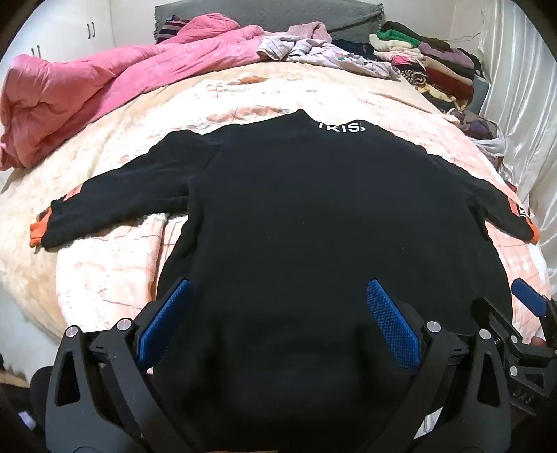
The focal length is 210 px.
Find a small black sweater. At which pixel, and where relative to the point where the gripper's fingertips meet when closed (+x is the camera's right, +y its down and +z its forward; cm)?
[296, 216], offset (1.8, -4.0, 8.0)

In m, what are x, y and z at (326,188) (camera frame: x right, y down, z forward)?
(0.052, -0.037, 0.228)

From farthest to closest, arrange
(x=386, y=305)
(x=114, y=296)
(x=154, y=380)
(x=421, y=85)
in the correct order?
1. (x=421, y=85)
2. (x=114, y=296)
3. (x=154, y=380)
4. (x=386, y=305)

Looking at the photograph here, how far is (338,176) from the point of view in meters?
0.245

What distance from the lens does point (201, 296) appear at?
0.510ft

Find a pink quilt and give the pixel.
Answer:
[87, 93]

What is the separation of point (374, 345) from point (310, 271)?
0.277 feet

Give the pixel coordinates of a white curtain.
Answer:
(522,104)

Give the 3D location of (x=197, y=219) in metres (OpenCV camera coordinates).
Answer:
(-0.076, -0.003, 0.190)

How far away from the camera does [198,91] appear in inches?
18.25

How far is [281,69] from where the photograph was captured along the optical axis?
680 millimetres

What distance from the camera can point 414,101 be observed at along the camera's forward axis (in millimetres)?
611

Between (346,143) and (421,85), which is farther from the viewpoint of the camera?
(421,85)

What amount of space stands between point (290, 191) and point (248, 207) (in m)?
0.049

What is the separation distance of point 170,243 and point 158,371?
12.4cm

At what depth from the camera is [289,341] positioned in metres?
0.140

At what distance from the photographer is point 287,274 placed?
0.173m

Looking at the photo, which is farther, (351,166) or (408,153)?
(408,153)

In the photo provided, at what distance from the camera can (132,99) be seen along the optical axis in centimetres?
54.4

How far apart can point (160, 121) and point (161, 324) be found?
42.7 centimetres
